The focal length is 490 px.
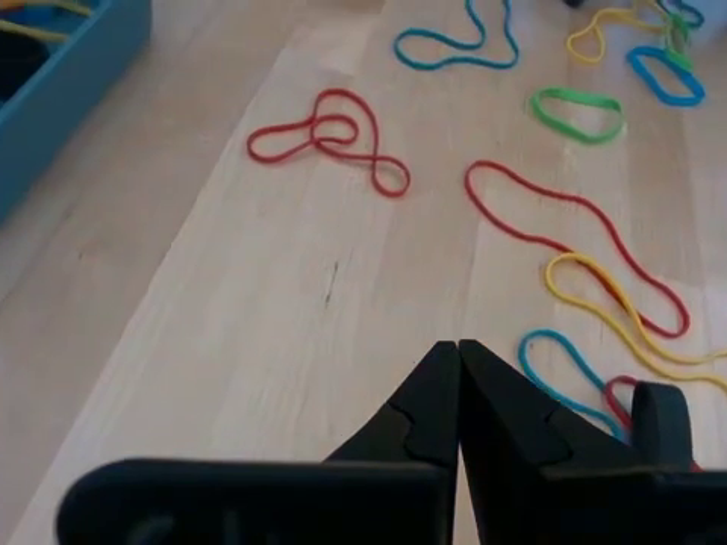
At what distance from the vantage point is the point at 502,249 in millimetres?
263

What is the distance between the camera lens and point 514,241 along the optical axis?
0.267m

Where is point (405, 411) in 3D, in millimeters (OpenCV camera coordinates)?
(6, 20, 71)

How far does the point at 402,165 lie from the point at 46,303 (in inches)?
7.14

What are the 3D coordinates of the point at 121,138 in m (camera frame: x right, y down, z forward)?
(-0.120, -0.067, 0.251)

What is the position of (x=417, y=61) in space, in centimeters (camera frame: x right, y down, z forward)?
(3.6, -14.0, 32.4)

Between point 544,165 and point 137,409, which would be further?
point 544,165

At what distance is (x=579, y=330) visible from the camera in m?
0.246

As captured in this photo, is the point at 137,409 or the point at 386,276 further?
the point at 386,276

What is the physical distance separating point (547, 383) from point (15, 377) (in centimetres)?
22.2

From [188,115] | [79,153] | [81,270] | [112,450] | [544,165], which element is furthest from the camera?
[544,165]

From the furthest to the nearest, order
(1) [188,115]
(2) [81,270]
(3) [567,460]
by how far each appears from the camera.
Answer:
(1) [188,115] → (2) [81,270] → (3) [567,460]

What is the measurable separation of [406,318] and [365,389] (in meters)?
0.040

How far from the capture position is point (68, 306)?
206 mm

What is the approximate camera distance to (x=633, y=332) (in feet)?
0.828

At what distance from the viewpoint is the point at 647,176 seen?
0.315 metres

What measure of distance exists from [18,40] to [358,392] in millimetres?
230

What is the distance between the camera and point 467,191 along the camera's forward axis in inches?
10.95

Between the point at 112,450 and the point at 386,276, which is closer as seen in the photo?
the point at 112,450

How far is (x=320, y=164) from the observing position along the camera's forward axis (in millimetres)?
267

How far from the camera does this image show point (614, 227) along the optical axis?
0.284 meters

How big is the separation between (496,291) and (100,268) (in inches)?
7.24

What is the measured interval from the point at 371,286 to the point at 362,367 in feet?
0.133
